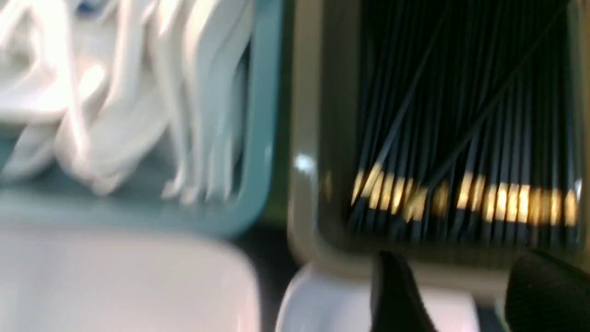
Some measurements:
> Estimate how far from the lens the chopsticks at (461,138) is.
290 millimeters.
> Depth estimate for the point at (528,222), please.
284 millimeters.
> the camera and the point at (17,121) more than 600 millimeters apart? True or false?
False.
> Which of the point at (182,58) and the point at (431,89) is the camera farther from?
The point at (431,89).
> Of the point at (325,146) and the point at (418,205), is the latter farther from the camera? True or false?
True.
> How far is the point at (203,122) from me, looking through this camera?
254 millimeters.
